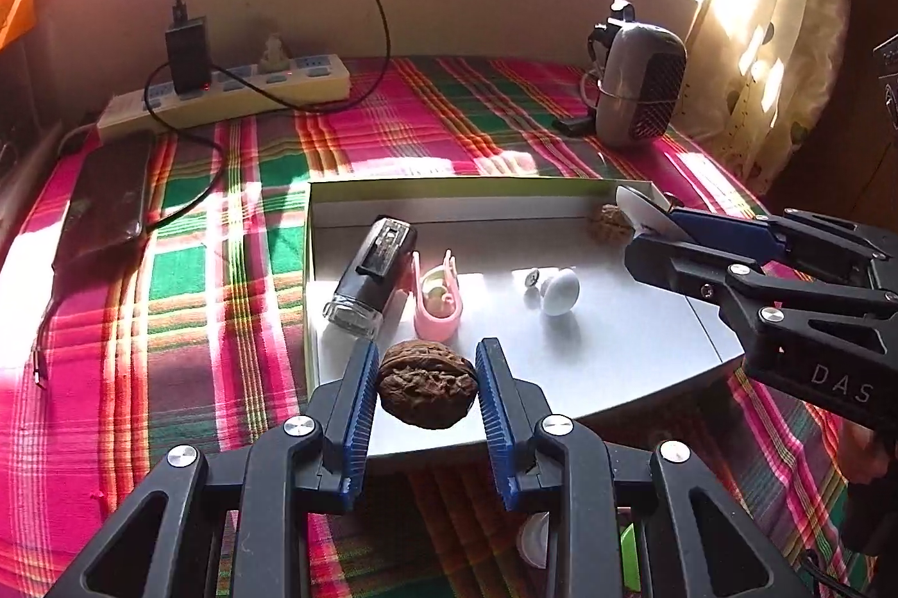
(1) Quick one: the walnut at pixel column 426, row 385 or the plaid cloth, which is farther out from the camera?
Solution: It would be the plaid cloth.
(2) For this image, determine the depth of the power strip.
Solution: About 338 millimeters.
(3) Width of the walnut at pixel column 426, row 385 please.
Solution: Just about 28 millimeters.
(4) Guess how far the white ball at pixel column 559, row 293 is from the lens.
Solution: 196 millimeters from the camera.
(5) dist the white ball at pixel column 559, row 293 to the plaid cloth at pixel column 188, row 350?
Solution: 191 millimeters
